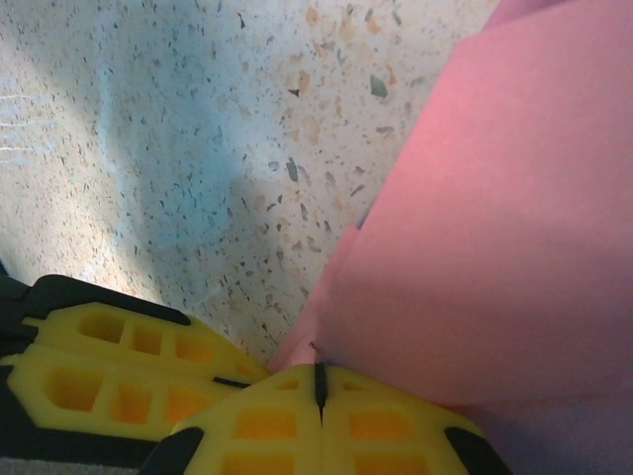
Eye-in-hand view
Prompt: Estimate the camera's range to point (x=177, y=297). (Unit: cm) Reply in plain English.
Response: It's 13.8 centimetres away.

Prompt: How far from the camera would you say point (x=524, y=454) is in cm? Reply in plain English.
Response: Point (x=524, y=454) sits about 6.5 centimetres away.

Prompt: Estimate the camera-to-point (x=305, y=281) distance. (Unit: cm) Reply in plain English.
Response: About 9.1 centimetres from the camera.

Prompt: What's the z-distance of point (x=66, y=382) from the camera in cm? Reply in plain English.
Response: It's roughly 7.8 centimetres from the lens.

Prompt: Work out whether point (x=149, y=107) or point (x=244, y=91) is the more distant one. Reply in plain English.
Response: Point (x=149, y=107) is further.

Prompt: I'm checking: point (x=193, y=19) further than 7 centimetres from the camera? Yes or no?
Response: Yes

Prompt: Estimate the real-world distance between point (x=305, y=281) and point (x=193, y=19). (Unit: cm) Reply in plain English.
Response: They're about 7.0 centimetres apart.

